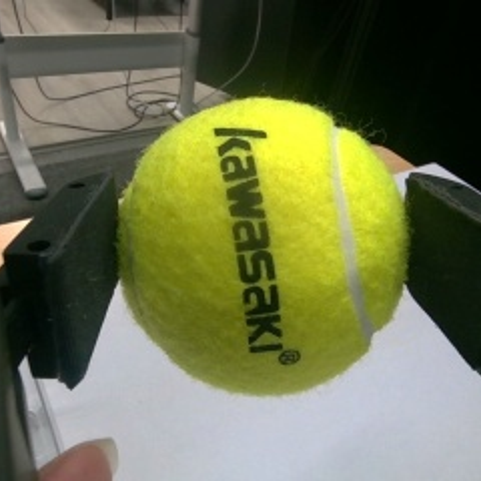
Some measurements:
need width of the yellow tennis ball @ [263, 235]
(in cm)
Looks like 5.6 cm.
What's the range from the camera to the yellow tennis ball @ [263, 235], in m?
0.068 m from the camera.
